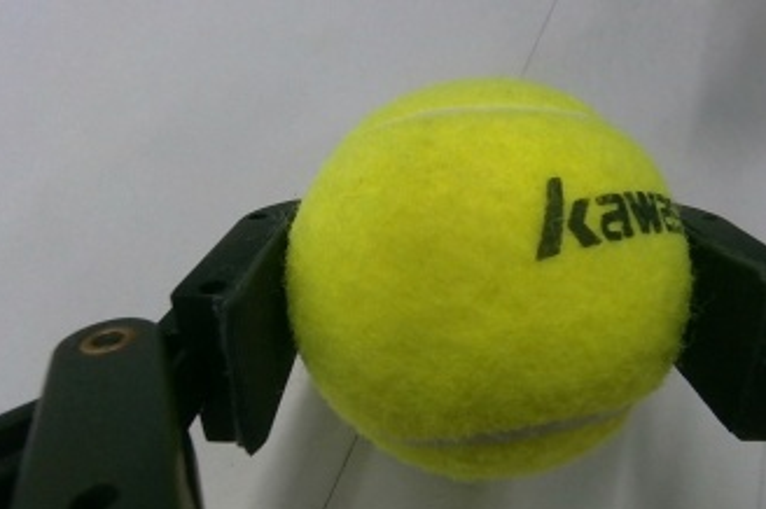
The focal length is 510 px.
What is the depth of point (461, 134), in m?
0.071
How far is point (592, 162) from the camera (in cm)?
7.2
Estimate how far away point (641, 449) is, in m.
0.120
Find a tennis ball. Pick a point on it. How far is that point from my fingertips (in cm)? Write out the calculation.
Where the fingertips would meet: at (465, 258), depth ≈ 10.8 cm
Tennis ball: at (489, 267), depth ≈ 6.7 cm
Ahead = object depth - fingertip depth = 6.7 - 10.8 = -4.1 cm
Right of the fingertips ≈ 0.1 cm
Down from the fingertips ≈ 0.3 cm
Straight-line distance = √(ahead² + right² + down²) = √((-4.1)² + 0.1² + 0.3²) = 4.1 cm
